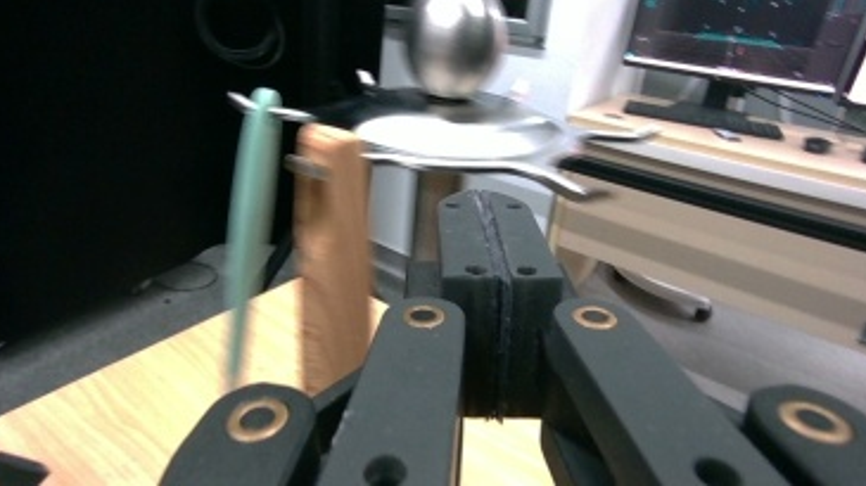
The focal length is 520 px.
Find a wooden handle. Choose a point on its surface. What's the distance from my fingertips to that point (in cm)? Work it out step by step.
Where the fingertips would meet: pixel (476, 231), depth ~ 11.2 cm
Wooden handle: pixel (330, 207), depth ~ 12.7 cm
Forward = object depth - fingertip depth = 12.7 - 11.2 = 1.5 cm
Right of the fingertips ~ -3.5 cm
Down from the fingertips ~ -0.5 cm
Distance = sqrt(forward**2 + right**2 + down**2) = sqrt(1.5**2 + (-3.5)**2 + (-0.5)**2) = 3.8 cm
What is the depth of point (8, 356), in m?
1.394
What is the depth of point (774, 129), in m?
1.458
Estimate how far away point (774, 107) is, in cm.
183.7
